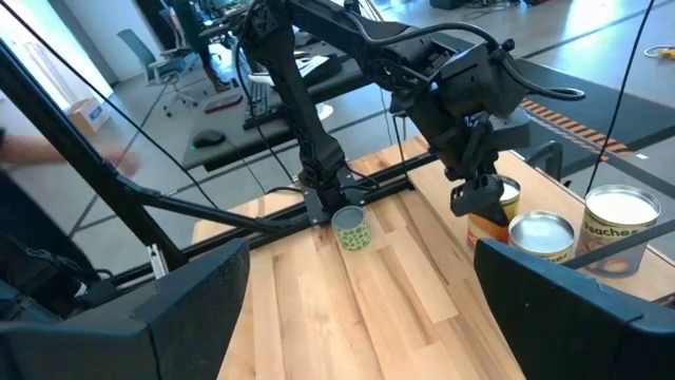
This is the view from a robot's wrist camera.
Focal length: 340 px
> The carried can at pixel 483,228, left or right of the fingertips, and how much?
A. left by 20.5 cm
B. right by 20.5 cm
B.
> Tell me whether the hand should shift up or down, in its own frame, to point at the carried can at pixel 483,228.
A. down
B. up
A.
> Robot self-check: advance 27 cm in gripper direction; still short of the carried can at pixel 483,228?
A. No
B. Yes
B.
